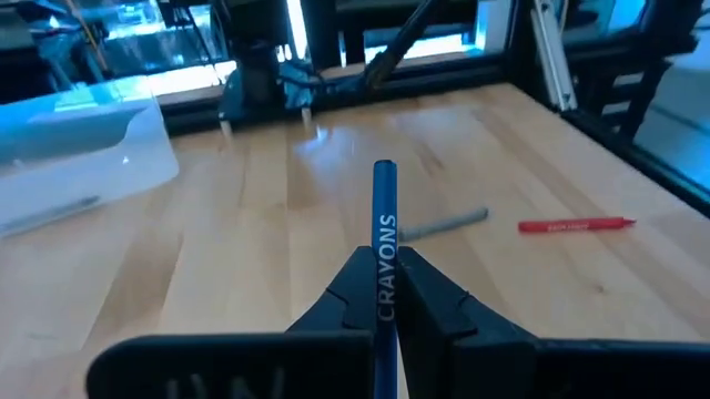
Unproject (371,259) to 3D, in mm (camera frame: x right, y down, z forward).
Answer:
(3, 15, 94)

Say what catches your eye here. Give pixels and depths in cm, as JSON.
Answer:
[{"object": "dark blue crayon", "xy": [384, 239], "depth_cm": 10.1}]

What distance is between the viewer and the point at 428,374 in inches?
2.73

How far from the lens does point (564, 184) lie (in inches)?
12.84

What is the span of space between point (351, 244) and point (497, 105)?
0.980 ft

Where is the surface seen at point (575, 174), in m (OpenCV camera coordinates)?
(0.205, -0.027, 0.337)

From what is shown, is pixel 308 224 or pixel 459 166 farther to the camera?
pixel 459 166

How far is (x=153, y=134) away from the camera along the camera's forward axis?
36.2cm

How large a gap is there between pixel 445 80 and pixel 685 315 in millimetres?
383

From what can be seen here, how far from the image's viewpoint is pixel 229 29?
0.415m

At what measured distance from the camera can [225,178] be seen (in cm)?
38.4

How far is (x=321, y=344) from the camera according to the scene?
35 mm

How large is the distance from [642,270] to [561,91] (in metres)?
0.274

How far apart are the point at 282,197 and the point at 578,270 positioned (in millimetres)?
255

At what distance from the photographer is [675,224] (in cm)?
27.6

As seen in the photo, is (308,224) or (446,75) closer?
(308,224)

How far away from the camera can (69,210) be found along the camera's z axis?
1.157 feet

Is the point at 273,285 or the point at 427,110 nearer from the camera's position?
the point at 273,285
